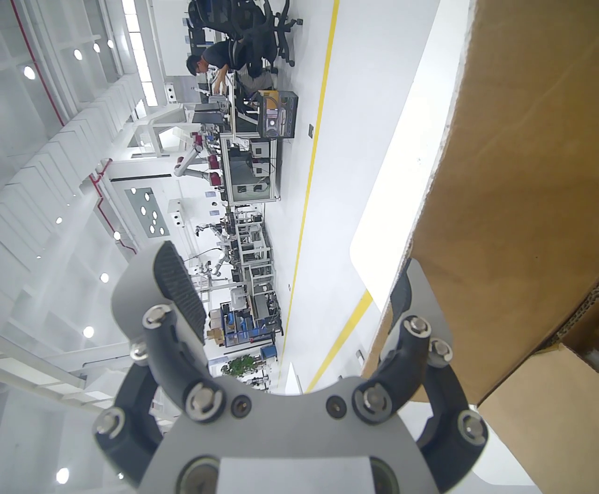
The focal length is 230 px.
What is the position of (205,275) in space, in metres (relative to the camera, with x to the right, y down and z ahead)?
(-2.096, 0.662, 5.413)

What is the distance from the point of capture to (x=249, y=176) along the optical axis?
3525 mm

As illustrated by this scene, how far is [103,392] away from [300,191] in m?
6.889

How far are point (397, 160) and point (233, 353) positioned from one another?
674.7 cm

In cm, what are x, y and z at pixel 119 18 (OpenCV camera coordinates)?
(-492.0, -656.7, 560.6)

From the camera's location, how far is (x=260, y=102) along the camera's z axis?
2438mm

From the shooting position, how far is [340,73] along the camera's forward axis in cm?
160.8

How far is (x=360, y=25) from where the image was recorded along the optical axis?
51.86 inches

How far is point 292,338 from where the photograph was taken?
14.413 feet

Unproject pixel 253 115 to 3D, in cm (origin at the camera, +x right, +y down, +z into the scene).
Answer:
(-46.4, -163.9, 271.7)

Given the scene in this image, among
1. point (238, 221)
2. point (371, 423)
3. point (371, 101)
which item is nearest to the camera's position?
point (371, 423)

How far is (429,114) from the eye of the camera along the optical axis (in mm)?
370

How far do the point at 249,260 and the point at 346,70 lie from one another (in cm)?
409.8

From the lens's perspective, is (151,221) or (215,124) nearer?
(215,124)

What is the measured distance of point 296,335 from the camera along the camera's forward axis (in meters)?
4.006

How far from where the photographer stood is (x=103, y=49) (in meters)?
5.965

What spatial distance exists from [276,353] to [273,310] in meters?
1.834

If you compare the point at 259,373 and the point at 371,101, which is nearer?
the point at 371,101

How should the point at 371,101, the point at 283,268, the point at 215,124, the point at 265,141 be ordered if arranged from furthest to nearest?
the point at 283,268 → the point at 265,141 → the point at 215,124 → the point at 371,101

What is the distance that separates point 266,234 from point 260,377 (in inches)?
167.52

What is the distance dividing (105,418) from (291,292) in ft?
12.759

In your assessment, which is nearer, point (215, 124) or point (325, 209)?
point (325, 209)

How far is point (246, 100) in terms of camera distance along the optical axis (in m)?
3.079
